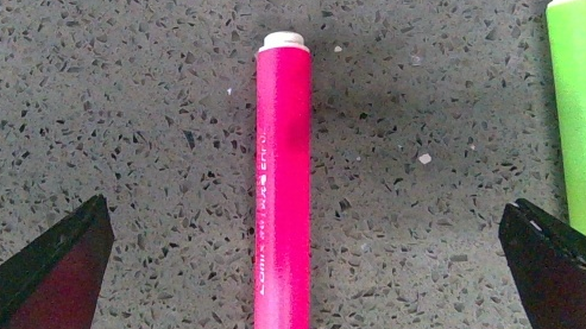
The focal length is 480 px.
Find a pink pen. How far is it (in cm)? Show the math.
Location: (284, 61)
Opposite edges: (256, 208), (309, 208)
Apparent span = 309 - 256 = 53 px
Real span ≈ 1.5 cm
Distance from the camera = focal length * real span / apparent span = 480 * 1.5 / 53 = 13.6 cm
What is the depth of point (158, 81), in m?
0.14
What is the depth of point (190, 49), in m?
0.14
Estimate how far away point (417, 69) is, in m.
0.14
